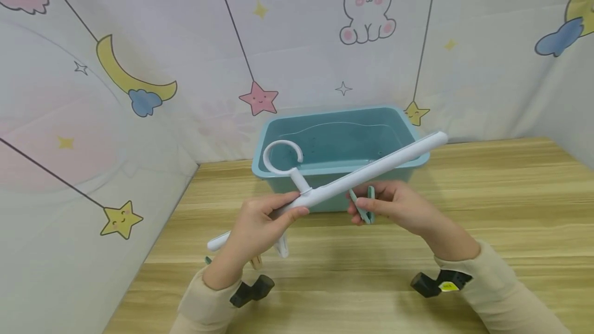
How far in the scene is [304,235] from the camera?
19.37 inches

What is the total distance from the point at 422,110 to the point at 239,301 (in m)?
0.625

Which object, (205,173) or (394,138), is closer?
(394,138)

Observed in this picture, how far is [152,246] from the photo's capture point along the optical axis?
0.526 m

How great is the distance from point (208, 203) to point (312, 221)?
287mm

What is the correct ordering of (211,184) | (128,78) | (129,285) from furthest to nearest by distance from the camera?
(211,184)
(128,78)
(129,285)

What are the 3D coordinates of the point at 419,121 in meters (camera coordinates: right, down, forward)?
(0.325, -0.139, 0.625)

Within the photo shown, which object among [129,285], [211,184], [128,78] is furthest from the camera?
[211,184]

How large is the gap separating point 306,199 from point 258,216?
0.069 metres

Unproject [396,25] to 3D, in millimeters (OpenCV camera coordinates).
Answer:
(196, -321, 465)

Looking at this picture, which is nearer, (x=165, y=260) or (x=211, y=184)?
(x=165, y=260)

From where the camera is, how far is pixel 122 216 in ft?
1.544

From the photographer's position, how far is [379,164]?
28.3 cm

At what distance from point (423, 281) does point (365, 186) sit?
163 mm

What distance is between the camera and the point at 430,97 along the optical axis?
57.5 centimetres

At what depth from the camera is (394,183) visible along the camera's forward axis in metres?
0.306

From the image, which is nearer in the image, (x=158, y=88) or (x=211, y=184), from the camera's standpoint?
(x=158, y=88)

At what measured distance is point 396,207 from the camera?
28.9 centimetres

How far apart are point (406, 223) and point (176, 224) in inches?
20.75

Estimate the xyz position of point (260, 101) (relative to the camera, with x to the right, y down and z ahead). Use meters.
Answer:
(-0.106, -0.193, 0.602)

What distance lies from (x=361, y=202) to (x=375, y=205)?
0.74 inches

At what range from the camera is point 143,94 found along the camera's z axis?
558mm

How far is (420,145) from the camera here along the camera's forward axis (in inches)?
10.77
